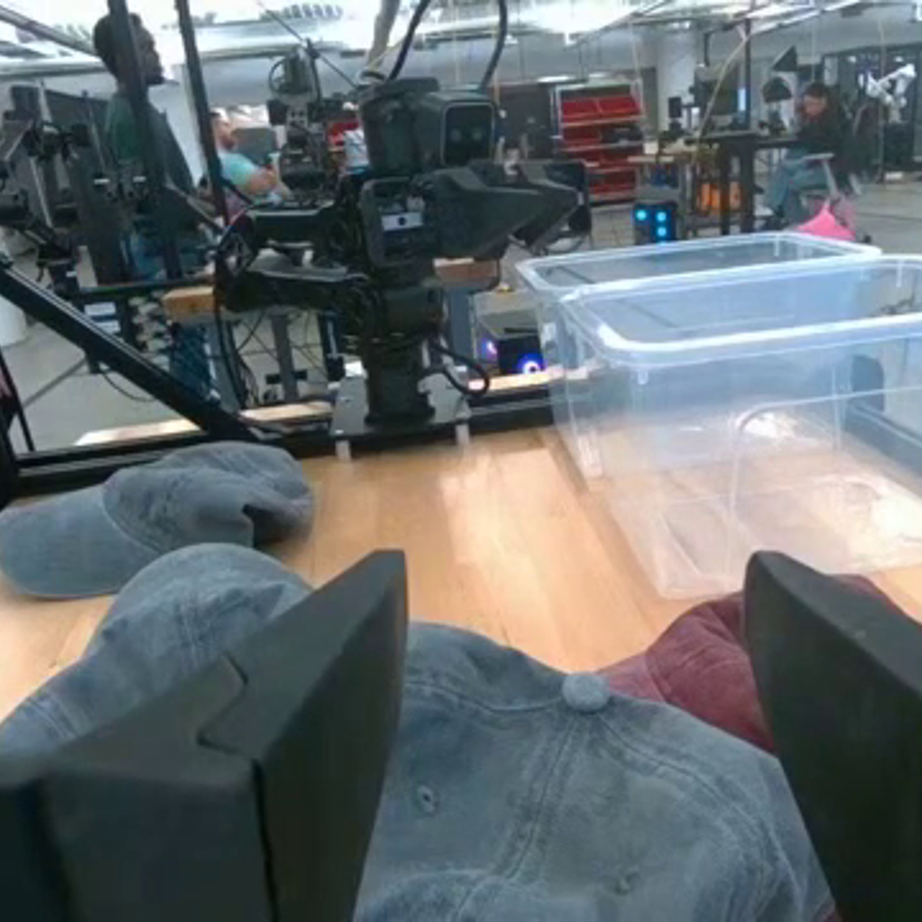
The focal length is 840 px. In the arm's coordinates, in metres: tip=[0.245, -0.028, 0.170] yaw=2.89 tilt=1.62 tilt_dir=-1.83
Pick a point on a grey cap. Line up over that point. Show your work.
Grey cap: at (457, 744)
Spot straight below the gripper: below the picture
Gap right in the picture ≈ -0.036 m
Gap up in the picture ≈ 0.117 m
Picture right, in the arm's axes = (cos(yaw), sin(yaw)) = (cos(2.89), sin(2.89)) = (-0.969, 0.249)
Picture up, in the arm's axes = (-sin(yaw), cos(yaw)) = (-0.249, -0.969)
Move = gap right × picture right + gap up × picture up = -0.036 × (-0.969, 0.249) + 0.117 × (-0.249, -0.969) = (0.006, -0.122) m
Goal = tip + move = (0.245, -0.028) + (0.006, -0.122) = (0.251, -0.150) m
Length of the move = √(0.006² + (-0.122)²) = 0.122 m
Lined up already (within 0.02 m)? 0.122 ≥ 0.02, so no
